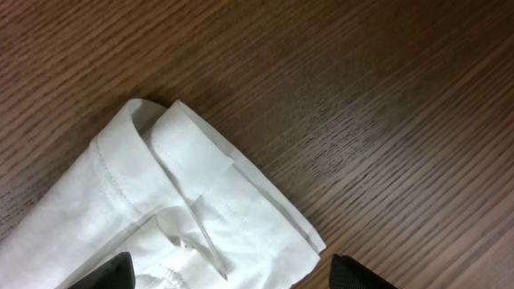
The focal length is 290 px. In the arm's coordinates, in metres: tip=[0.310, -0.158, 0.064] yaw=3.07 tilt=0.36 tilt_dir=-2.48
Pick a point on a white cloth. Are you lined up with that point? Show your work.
White cloth: pixel (162, 197)
Going straight down, the gripper lands at: (204, 199)
Offset right in the image: about -0.022 m
Offset up in the image: about 0.005 m
Image right, in the arm's axes = (cos(yaw), sin(yaw)) = (cos(3.07), sin(3.07)) = (-0.997, 0.072)
Image up, in the arm's axes = (-sin(yaw), cos(yaw)) = (-0.072, -0.997)
Move = offset right * image right + offset up * image up = -0.022 * (-0.997, 0.072) + 0.005 * (-0.072, -0.997) = (0.022, -0.007) m
Target = tip + move = (0.310, -0.158) + (0.022, -0.007) = (0.332, -0.165) m
Distance to move = sqrt(0.022^2 + (-0.007)^2) = 0.023 m
Lined up (within 0.02 m)? 0.023 >= 0.02, so no
